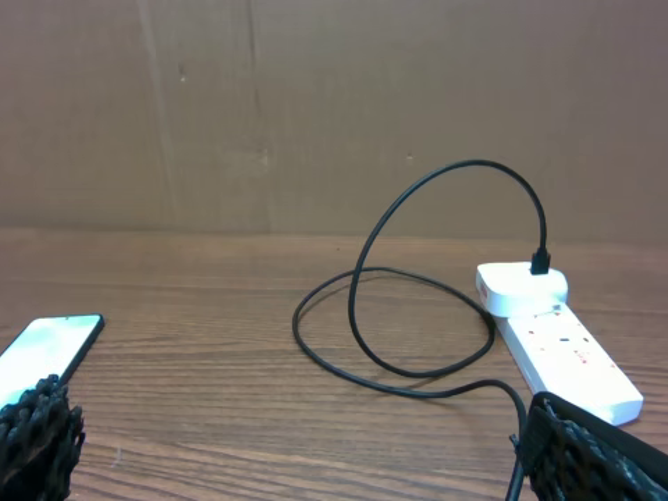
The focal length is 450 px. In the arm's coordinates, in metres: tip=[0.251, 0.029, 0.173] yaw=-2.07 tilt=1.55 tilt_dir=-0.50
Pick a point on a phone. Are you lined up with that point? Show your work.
Phone: pixel (48, 350)
Going straight down, the gripper lands: below the picture
Offset right in the picture: about -0.249 m
Offset up in the picture: about 0.258 m
Picture right, in the arm's axes = (cos(yaw), sin(yaw)) = (cos(-2.07), sin(-2.07)) = (-0.479, -0.878)
Picture up, in the arm's axes = (-sin(yaw), cos(yaw)) = (0.878, -0.479)
Move = offset right * picture right + offset up * picture up = -0.249 * (-0.479, -0.878) + 0.258 * (0.878, -0.479) = (0.346, 0.095) m
Goal = tip + move = (0.251, 0.029) + (0.346, 0.095) = (0.597, 0.124) m
Length of the move = sqrt(0.346^2 + 0.095^2) = 0.359 m
Lined up (within 0.02 m)? 0.359 >= 0.02, so no
